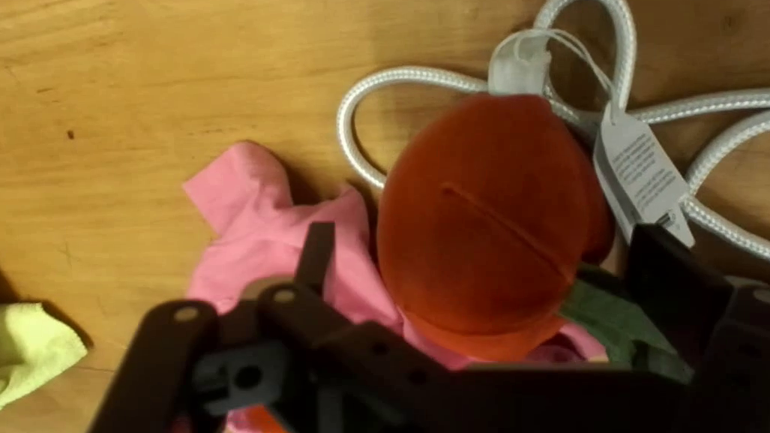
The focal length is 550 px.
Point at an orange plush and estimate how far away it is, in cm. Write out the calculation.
Pixel: (495, 216)
Opposite edges: (396, 301), (588, 157)
Size in pixels = √((588 − 396)² + (301 − 157)²) = 240 px
Actual size ≈ 7.2 cm
Depth = focal length × actual size / size in pixels = 550 × 7.2 / 240 = 16.5 cm
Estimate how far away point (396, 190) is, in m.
0.170
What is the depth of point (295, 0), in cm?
21.0
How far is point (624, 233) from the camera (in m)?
0.171
